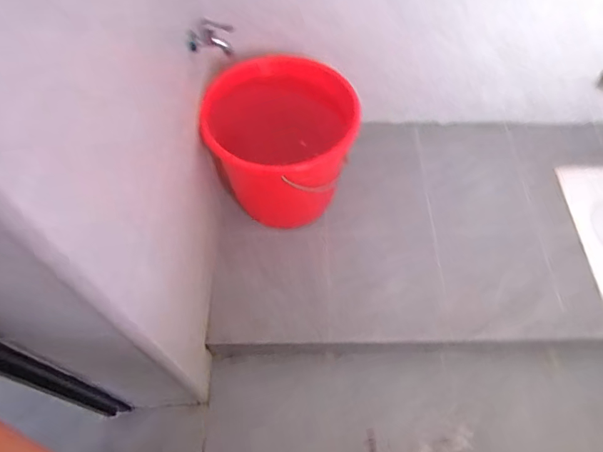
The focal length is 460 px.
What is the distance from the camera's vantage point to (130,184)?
2.292 ft

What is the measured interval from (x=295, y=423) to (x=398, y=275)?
451 mm

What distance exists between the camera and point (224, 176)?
45.96 inches

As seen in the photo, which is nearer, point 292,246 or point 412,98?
point 292,246

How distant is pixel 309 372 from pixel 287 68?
0.773 metres

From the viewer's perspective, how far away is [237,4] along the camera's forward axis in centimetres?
108.5

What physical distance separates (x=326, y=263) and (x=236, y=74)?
0.538 m

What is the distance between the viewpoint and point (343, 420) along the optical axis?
1.153 metres

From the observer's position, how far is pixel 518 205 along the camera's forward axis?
136.3cm

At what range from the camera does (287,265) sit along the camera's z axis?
1231mm

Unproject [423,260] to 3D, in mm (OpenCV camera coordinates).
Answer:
(324, 92, 1206)

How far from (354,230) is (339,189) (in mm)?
122

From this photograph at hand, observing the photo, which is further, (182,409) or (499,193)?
(499,193)

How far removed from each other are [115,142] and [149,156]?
0.110 m

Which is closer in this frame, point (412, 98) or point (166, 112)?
point (166, 112)

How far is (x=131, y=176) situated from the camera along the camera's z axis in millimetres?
693

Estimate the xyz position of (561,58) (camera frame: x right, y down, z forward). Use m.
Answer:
(0.774, -0.499, 1.309)

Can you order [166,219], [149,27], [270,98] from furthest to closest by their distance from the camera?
[270,98], [166,219], [149,27]

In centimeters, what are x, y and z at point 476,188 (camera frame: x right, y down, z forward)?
(51.7, -10.9, 132.8)

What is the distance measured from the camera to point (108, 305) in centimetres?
60.6

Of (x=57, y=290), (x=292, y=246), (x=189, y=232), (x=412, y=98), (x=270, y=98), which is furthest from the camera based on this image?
(x=412, y=98)

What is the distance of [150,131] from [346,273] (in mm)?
669

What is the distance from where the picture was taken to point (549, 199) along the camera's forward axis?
1.396m
